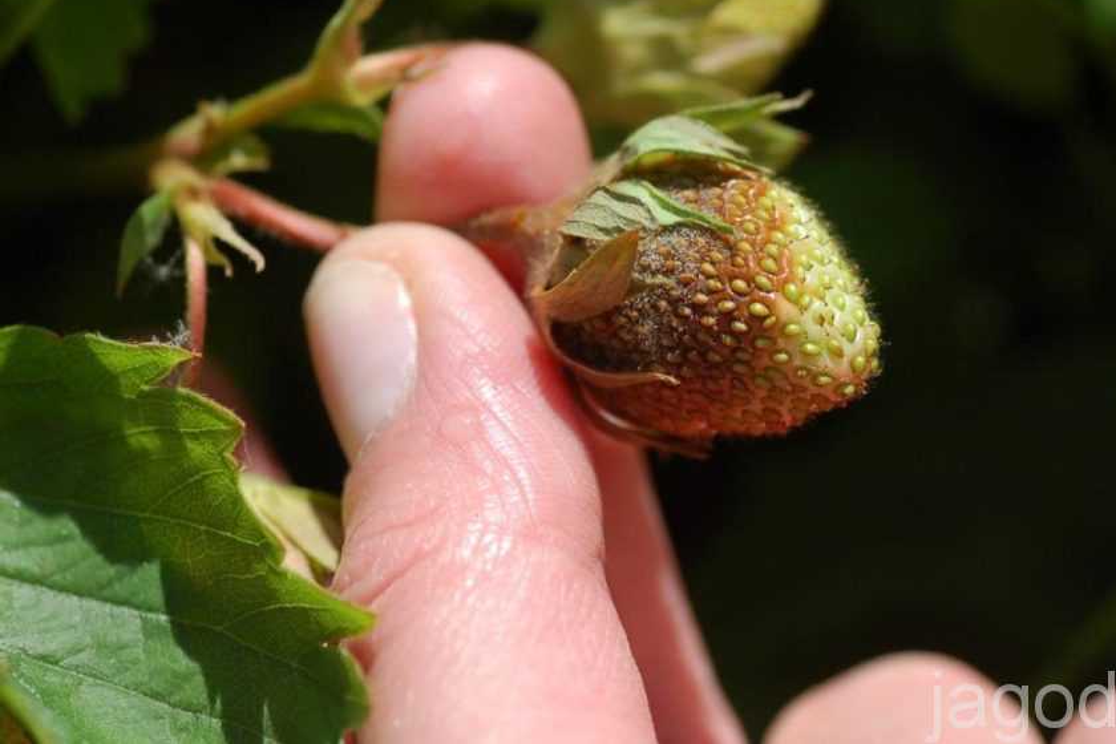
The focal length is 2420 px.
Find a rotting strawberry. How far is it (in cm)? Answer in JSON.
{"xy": [699, 290], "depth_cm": 18.0}
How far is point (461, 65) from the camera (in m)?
0.199
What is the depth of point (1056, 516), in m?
0.248
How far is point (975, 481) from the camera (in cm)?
24.8
